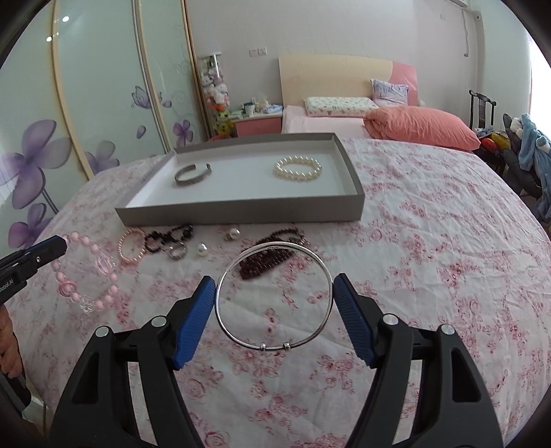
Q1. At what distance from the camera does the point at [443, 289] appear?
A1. The depth of the point at [443, 289] is 141 millimetres.

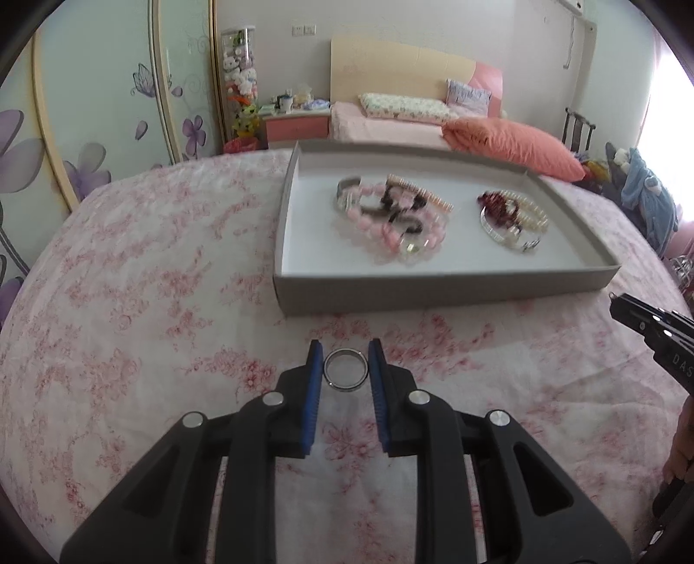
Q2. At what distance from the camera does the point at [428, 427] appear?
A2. The depth of the point at [428, 427] is 62 millimetres.

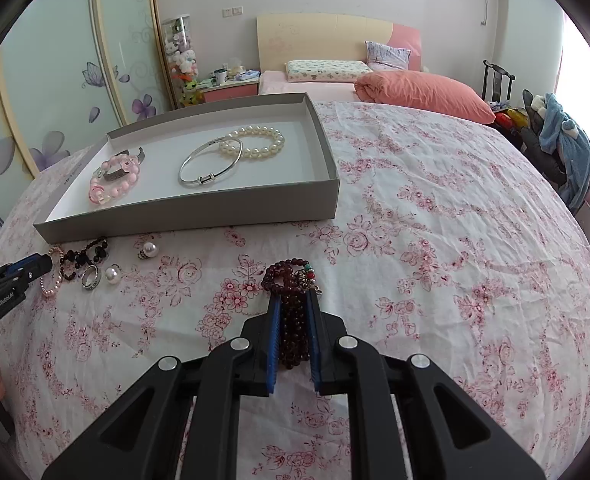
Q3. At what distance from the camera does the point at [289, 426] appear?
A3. The depth of the point at [289, 426] is 87 millimetres.

